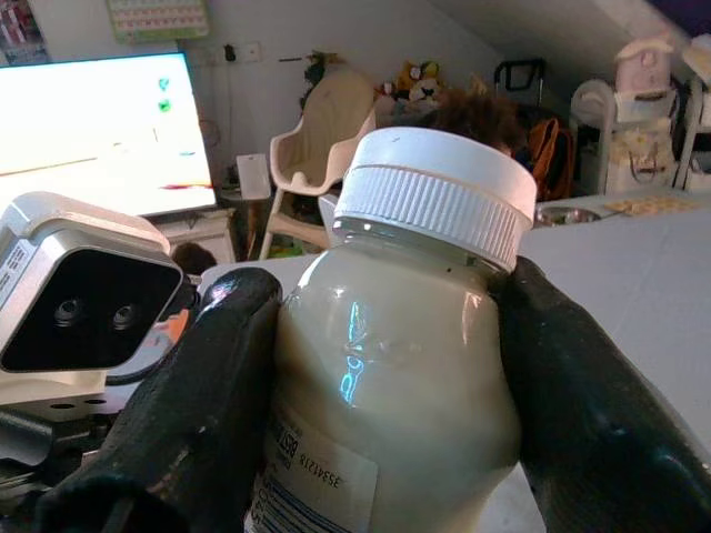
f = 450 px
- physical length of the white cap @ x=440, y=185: 3.5 centimeters.
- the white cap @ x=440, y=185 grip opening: 1.8 centimeters.
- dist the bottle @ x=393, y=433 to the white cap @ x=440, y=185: 4.0 centimeters.
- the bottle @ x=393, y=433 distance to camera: 6.6 centimeters.
